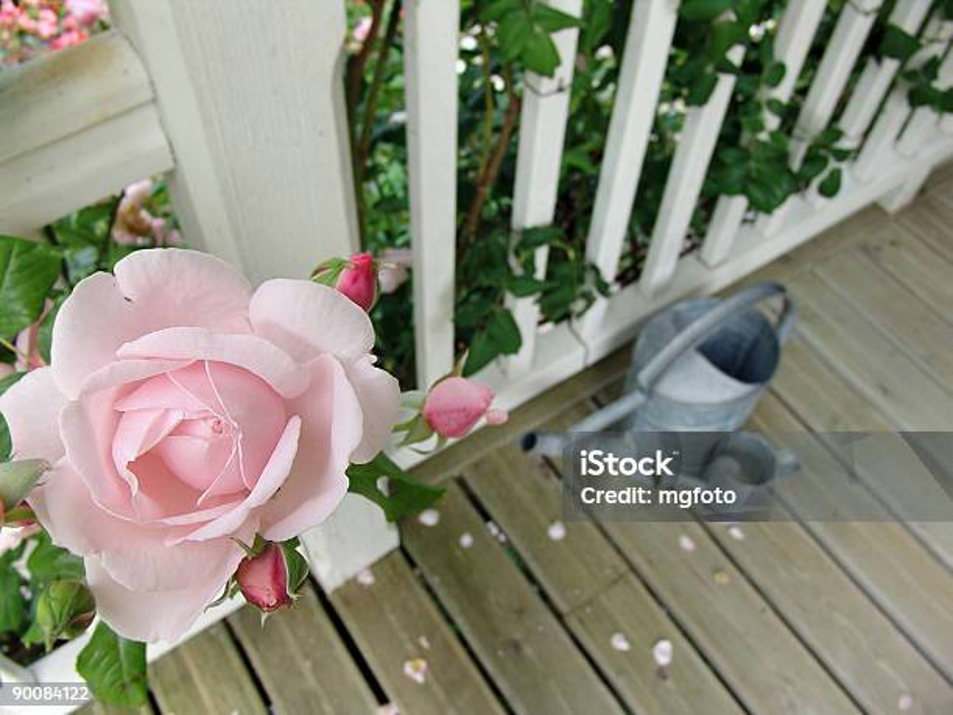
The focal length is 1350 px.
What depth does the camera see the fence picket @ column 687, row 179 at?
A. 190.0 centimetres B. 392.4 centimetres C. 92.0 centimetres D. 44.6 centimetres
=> A. 190.0 centimetres
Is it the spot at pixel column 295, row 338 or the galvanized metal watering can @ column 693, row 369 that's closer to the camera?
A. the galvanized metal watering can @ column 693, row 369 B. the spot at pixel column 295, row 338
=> B. the spot at pixel column 295, row 338
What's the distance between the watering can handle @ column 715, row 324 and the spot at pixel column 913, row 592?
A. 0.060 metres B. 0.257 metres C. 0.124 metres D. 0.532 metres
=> D. 0.532 metres
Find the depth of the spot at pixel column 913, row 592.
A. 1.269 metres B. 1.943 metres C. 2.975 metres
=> B. 1.943 metres
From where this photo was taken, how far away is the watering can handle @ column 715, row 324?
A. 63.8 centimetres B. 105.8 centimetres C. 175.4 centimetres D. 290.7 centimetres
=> C. 175.4 centimetres
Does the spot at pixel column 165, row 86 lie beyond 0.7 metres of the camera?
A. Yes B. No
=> A. Yes
